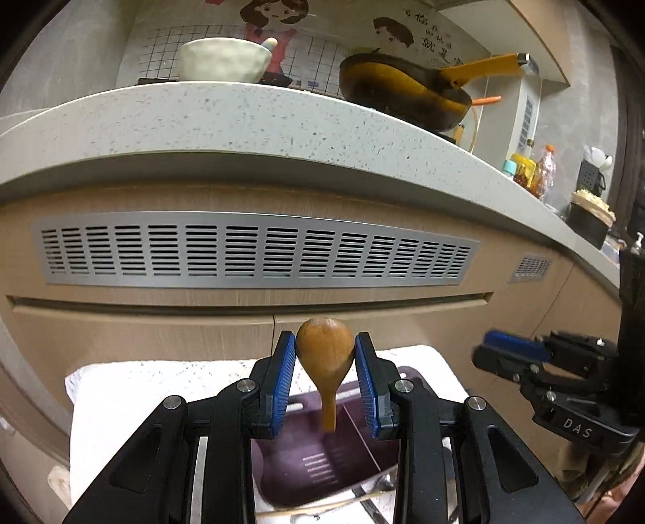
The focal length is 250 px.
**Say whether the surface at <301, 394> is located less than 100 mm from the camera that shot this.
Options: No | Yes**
No

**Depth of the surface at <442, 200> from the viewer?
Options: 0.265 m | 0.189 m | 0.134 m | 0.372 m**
0.265 m

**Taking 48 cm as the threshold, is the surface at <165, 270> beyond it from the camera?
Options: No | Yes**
No

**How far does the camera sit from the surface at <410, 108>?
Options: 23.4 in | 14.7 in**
14.7 in

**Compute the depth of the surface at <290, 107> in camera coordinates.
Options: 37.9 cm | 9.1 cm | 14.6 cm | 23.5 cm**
14.6 cm

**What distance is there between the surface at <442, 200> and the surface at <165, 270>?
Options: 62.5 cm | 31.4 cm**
31.4 cm

